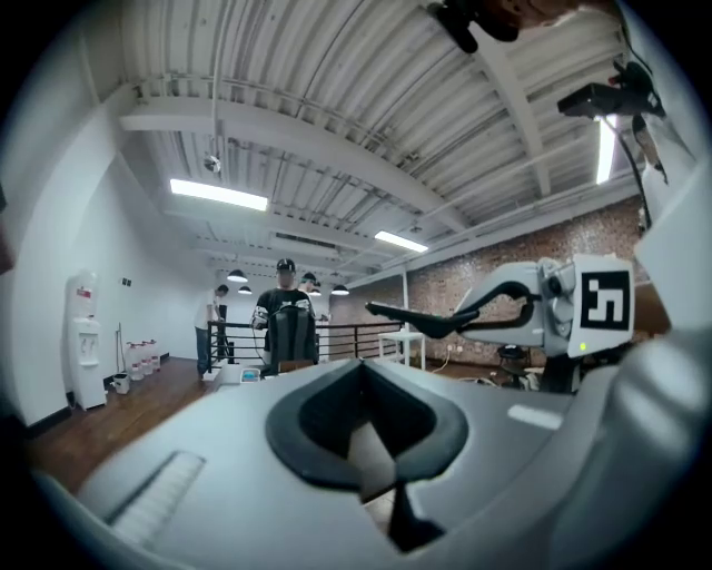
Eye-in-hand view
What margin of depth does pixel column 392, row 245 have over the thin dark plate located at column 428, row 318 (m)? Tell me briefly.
I'd say 3.83 meters.
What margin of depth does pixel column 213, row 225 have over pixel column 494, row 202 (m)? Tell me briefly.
I'd say 0.52 meters.
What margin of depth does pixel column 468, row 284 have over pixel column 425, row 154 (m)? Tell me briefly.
I'd say 1.38 meters.
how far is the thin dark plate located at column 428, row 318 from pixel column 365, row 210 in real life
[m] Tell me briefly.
roughly 2.90 meters
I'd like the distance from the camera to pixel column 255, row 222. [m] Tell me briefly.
Maybe 2.52 meters.
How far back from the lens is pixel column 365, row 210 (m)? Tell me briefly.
Estimated at 2.79 meters.
